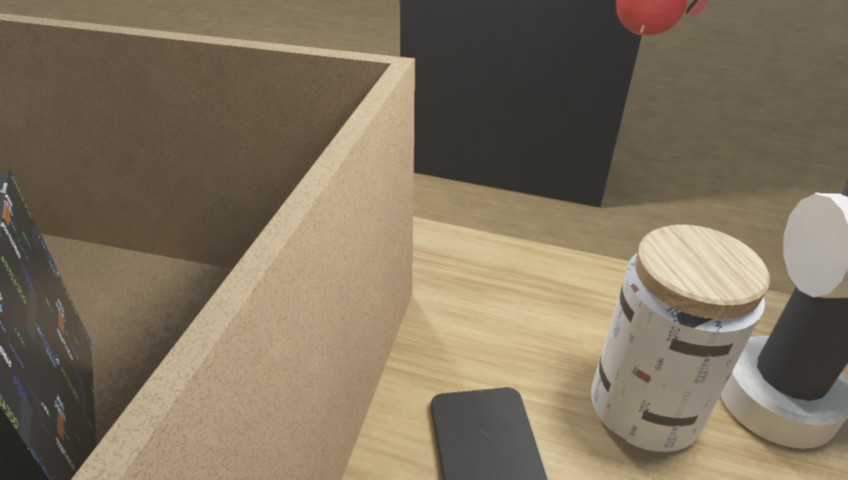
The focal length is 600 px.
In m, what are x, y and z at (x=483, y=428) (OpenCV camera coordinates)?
(0.042, 0.134, 0.423)

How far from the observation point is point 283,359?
26.3cm

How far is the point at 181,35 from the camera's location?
1.431 feet

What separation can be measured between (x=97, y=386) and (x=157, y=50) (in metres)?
0.256

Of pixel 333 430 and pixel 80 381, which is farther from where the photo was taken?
pixel 80 381

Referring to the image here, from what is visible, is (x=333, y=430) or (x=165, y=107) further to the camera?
(x=165, y=107)

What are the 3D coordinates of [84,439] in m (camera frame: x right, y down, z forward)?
(-0.219, 0.129, 0.385)

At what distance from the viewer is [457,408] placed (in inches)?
17.17

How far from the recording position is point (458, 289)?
550 millimetres

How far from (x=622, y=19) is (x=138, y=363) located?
64.3cm

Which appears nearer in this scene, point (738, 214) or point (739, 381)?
point (739, 381)

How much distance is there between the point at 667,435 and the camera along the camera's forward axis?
40.2 centimetres

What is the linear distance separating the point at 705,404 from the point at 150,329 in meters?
0.428

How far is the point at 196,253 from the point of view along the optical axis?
22.10 inches

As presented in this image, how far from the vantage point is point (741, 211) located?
1.899 meters

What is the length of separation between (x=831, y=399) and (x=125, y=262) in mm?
594

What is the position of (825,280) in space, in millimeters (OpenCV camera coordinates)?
(236, 24, 350)

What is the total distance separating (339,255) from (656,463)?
0.270m

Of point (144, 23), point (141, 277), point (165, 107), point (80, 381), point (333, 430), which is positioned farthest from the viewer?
point (144, 23)

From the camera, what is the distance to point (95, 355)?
47.6 cm

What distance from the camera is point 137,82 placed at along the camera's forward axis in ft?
1.510

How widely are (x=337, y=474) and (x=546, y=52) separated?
4.917ft

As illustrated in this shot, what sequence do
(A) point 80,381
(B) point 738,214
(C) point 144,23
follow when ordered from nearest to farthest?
1. (A) point 80,381
2. (B) point 738,214
3. (C) point 144,23
